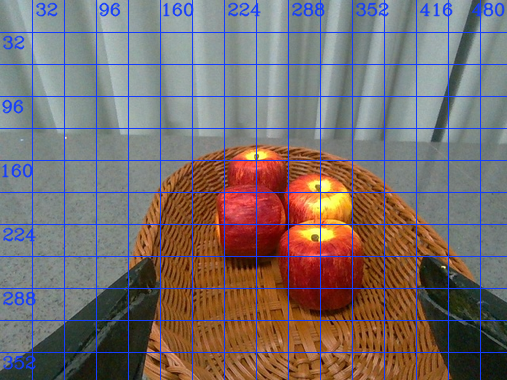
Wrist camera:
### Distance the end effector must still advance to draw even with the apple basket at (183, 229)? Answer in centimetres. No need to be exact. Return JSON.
{"result_cm": 18}

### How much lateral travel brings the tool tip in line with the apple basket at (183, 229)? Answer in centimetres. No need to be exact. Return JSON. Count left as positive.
{"left_cm": 8}

